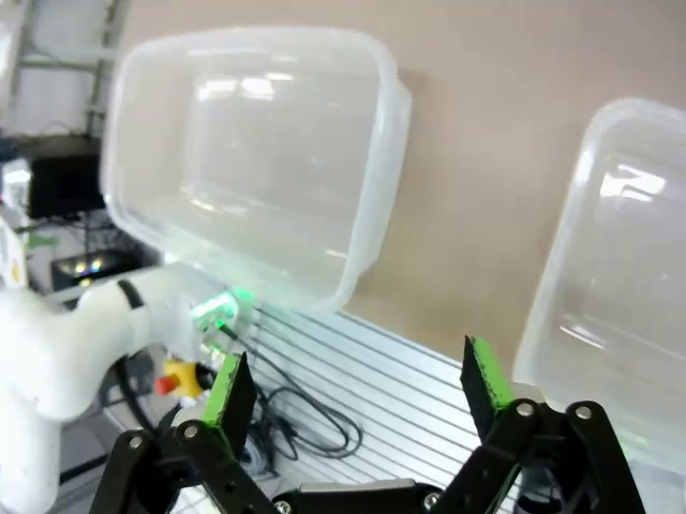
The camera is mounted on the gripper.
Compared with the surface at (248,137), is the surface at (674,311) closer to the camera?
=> yes
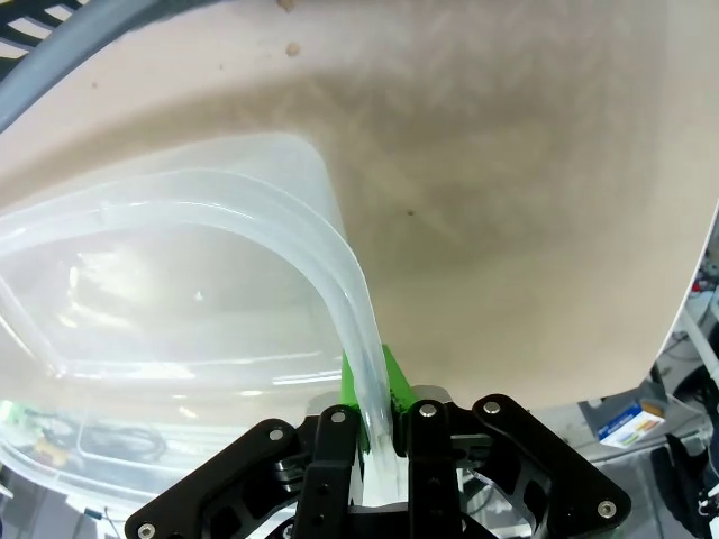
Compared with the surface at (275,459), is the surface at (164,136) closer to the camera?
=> no
